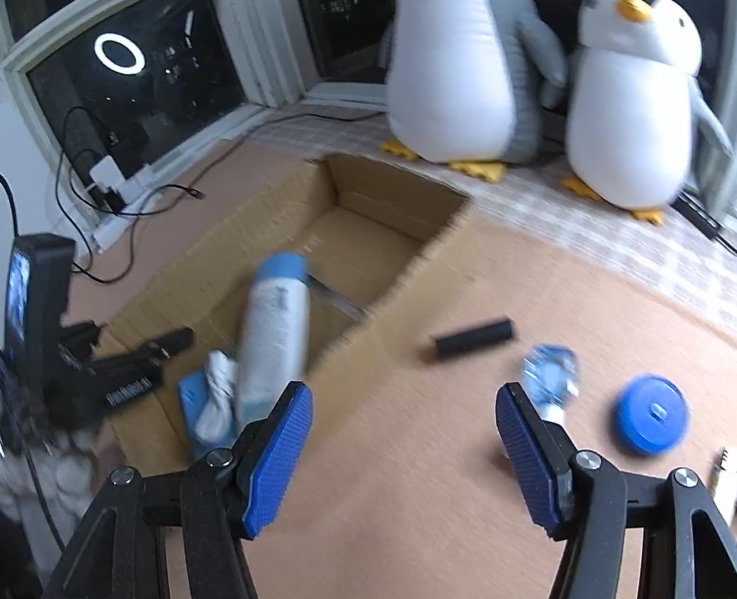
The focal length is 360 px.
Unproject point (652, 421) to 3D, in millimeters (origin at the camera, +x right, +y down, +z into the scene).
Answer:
(157, 70, 145)

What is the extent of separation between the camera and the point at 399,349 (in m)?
0.216

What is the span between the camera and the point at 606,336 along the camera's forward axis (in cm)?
19.8

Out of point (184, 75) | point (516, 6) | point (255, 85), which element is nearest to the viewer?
point (516, 6)

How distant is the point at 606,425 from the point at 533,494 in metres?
0.139

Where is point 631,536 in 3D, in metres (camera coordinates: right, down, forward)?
(0.138, 0.131, 0.121)

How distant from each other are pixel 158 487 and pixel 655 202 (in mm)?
367

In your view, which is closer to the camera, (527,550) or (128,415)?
(527,550)

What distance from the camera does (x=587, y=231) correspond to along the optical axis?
0.259 metres

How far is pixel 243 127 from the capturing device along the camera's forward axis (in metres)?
0.586

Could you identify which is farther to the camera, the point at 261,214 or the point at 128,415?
the point at 261,214

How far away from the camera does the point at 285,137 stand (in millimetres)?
509

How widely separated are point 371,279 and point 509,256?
0.108 meters

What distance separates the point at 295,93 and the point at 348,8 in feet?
0.686

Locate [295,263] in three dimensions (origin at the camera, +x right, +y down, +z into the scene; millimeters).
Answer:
(-56, -27, 267)

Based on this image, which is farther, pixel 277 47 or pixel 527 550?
pixel 277 47

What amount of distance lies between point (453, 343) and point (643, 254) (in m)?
0.189

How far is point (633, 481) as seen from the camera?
0.061 metres

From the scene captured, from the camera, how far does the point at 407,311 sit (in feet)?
0.649

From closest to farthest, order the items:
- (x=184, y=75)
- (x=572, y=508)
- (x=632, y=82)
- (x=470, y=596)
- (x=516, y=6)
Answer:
(x=572, y=508) < (x=470, y=596) < (x=632, y=82) < (x=516, y=6) < (x=184, y=75)

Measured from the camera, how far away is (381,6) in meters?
0.394

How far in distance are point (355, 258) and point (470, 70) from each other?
197mm

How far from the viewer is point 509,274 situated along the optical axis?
249 mm
